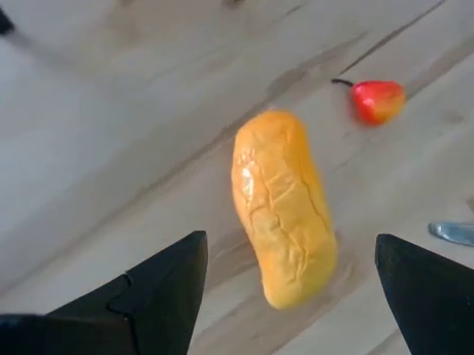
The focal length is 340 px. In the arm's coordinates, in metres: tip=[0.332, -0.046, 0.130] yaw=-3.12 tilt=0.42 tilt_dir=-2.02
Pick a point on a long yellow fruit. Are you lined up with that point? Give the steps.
Long yellow fruit: at (282, 210)
Going straight down, the gripper lands at: (253, 226)
Gap right in the image ≈ 0.015 m
Gap up in the image ≈ 0.010 m
Image right, in the arm's axes = (cos(yaw), sin(yaw)) = (cos(-3.12), sin(-3.12)) = (-1.000, -0.022)
Image up, in the arm's axes = (-sin(yaw), cos(yaw)) = (0.022, -1.000)
Move = gap right × image right + gap up × image up = 0.015 × (-1.000, -0.022) + 0.010 × (0.022, -1.000) = (-0.015, -0.010) m
New position = tip + move = (0.332, -0.046) + (-0.015, -0.010) = (0.317, -0.056) m
Distance to move = √((-0.015)² + (-0.010)²) = 0.018 m
Lined up (within 0.02 m)? 0.018 < 0.02, so yes
